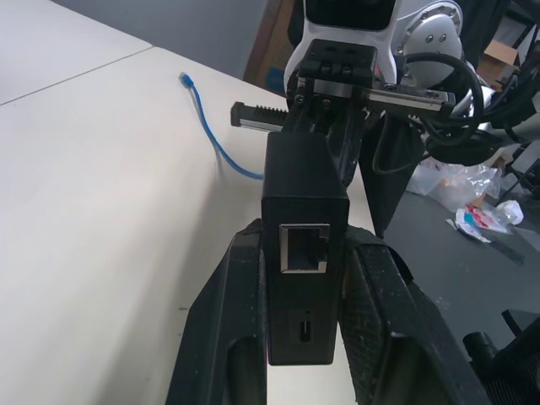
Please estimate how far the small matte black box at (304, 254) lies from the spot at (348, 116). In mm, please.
105 mm
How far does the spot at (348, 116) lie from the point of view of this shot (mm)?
164 mm
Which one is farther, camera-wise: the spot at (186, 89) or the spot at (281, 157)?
The spot at (186, 89)
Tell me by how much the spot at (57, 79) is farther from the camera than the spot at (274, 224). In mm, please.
291 mm
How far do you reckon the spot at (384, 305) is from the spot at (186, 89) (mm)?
478 mm
